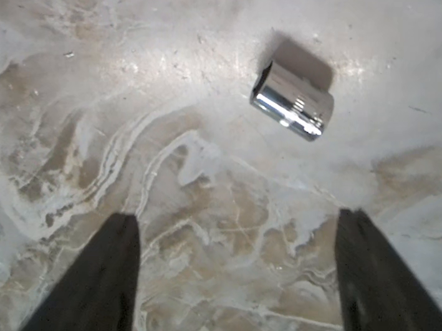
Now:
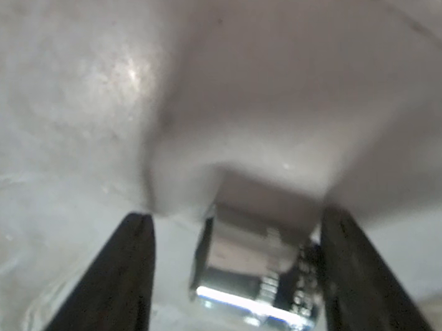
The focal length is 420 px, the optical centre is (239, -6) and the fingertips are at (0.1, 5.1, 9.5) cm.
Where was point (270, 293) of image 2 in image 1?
[298, 110]
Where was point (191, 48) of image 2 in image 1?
out of view
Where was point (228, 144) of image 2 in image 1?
[285, 18]
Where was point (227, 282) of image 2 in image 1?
[274, 98]
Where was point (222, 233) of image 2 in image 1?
[276, 71]
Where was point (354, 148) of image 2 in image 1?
[357, 33]
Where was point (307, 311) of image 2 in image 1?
[318, 125]
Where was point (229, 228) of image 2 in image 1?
[281, 68]
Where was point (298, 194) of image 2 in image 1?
[321, 60]
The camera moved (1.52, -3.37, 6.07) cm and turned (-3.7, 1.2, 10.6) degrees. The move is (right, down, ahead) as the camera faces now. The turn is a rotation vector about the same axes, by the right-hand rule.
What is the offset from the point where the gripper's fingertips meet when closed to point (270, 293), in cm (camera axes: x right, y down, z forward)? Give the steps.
In image 1: (298, 110)
Lens distortion: small
Corrected for the turn = (298, 110) rotated by (3.7, -1.2, -10.6) degrees = (306, 69)
Disparity in y = 69 − 293 = -224 px
Pixels from centre = 69 − (-6) = 75 px
Depth = (focal length × move down − pixels from centre × move ahead) ÷ disparity = (420 × (-3.37) − 75 × 6.07) ÷ (-224) = (-1415.4 − 455.25) ÷ (-224) = -1870.65 ÷ (-224) = 8.4 cm
Right of the camera ≈ 0.6 cm
Down from the camera ≈ 5.6 cm
From the fingertips = (right, down, depth) − fingertips = (0.6, 5.6, 8.4) − (0.1, 5.1, 9.5) = (0.5, 0.5, -1.1) cm
Between the fingers? yes
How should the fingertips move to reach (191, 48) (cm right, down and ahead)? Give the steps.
In image 1: out of view, so can't triangulate
Estimated depth ≈ 7.8 cm
Right of the camera = (x − centre x) × depth ÷ focal length = (191 − 239) × 7.8 ÷ 420 = -0.9 cm
Down from the camera = (y − centre y) × depth ÷ focal length = (48 − (-6)) × 7.8 ÷ 420 = 1.0 cm
From the fingertips = (right, down, depth) − fingertips = (-0.9, 1.0, 7.8) − (0.1, 5.1, 9.5) = (-1.0, -4.1, -1.7) cm
Between the fingers? no
